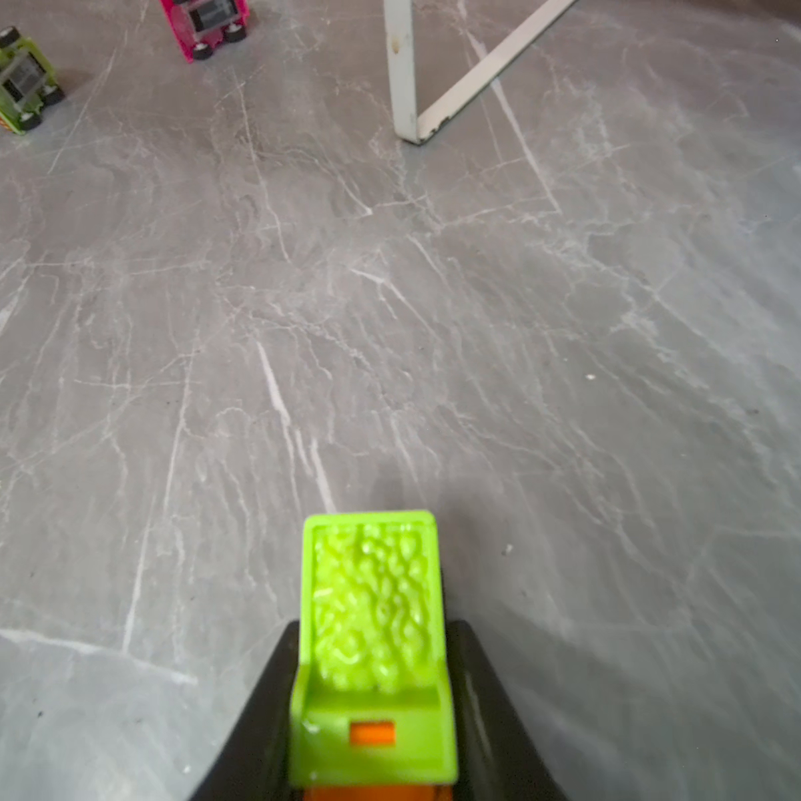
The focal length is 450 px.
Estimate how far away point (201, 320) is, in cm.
16.0
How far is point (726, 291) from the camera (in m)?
0.14
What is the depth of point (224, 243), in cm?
17.8
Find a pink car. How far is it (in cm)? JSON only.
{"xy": [196, 29], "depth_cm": 25.0}
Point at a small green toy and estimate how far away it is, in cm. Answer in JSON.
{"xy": [9, 85], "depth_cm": 23.7}
